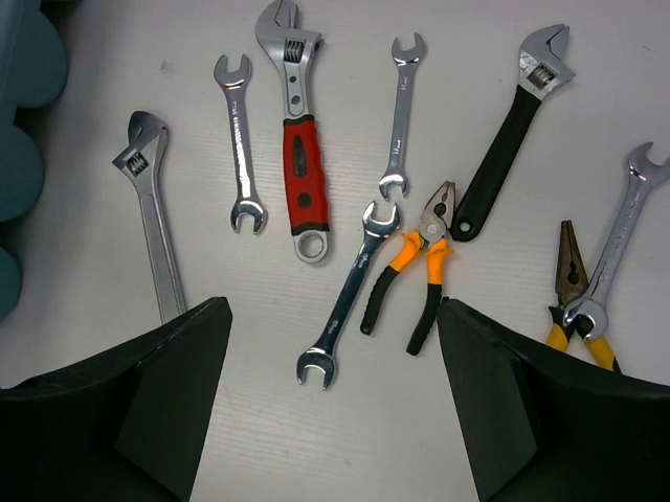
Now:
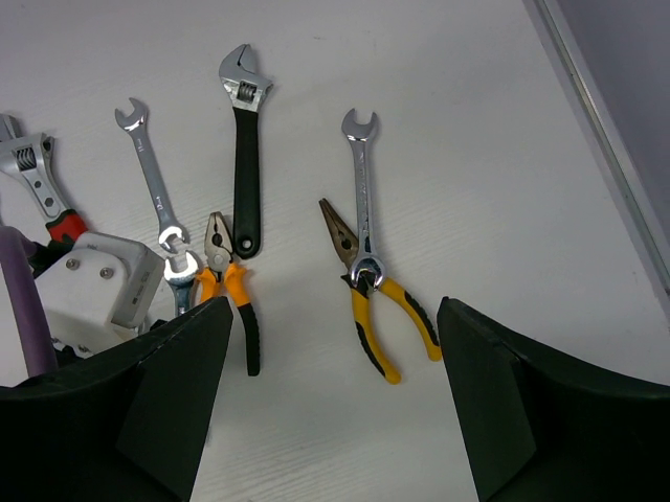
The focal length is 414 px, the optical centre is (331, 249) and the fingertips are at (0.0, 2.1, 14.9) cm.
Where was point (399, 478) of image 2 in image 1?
out of view
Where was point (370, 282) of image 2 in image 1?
[578, 329]
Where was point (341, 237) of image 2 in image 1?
[571, 269]
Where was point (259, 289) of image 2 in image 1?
[456, 275]
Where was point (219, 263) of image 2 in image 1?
[431, 232]
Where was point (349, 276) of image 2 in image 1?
[559, 311]
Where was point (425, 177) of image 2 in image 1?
out of view
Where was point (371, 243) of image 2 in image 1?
[602, 290]
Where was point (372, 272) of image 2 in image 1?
[590, 321]
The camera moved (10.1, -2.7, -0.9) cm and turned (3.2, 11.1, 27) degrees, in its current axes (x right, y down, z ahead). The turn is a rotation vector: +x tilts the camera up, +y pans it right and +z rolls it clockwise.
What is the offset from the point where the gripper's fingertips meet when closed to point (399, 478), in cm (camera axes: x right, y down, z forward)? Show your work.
Same point in image 1: out of view, so can't triangulate
Estimated depth ≈ 32.8 cm
Right of the camera ≈ 5.4 cm
Down from the camera ≈ 18.4 cm
From the fingertips = (right, down, depth) − fingertips = (5.4, 18.4, 32.8) − (0.0, 2.1, 14.9) = (5.4, 16.3, 17.9) cm
Between the fingers? no
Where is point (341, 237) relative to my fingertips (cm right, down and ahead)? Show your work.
Same point in image 1: (571, 269)
Lens distortion: small
With the camera's turn undone = (571, 269) rotated by (-3.2, -11.1, -27) degrees = (466, 205)
Shift in x = 466 − 341 = 125 px
Pixels from centre = 466 − 331 = 135 px
Depth = (focal length × move right − pixels from centre × move ahead) ÷ shift = (414 × 10.1 − 135 × (-0.9)) ÷ 125 = (4181.4 − (-121.5)) ÷ 125 = 4302.9 ÷ 125 = 34.4 cm
Right of the camera = (x − centre x) × depth ÷ focal length = (341 − 331) × 34.4 ÷ 414 = 0.8 cm
Down from the camera = (y − centre y) × depth ÷ focal length = (237 − 249) × 34.4 ÷ 414 = -1.0 cm
From the fingertips = (right, down, depth) − fingertips = (0.8, -1.0, 34.4) − (0.0, 2.1, 14.9) = (0.8, -3.1, 19.5) cm
Between the fingers? no
